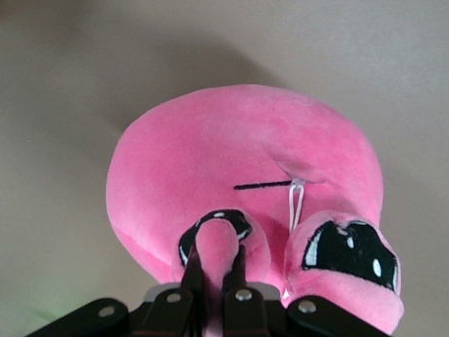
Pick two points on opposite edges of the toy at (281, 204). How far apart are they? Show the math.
Physical size ≈ 17.8 cm
Edge pixels: (107, 186), (379, 215)
Size in pixels = √((379 − 107)² + (215 − 186)²) = 274 px
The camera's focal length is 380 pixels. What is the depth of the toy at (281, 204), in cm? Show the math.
Distance = focal length × physical size / size in pixels = 380 × 17.8 / 274 = 24.7 cm
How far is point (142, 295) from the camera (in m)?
0.596
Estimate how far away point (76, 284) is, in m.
0.604
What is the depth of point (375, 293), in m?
0.171
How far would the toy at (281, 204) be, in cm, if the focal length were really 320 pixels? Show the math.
Distance = focal length × physical size / size in pixels = 320 × 17.8 / 274 = 20.8 cm
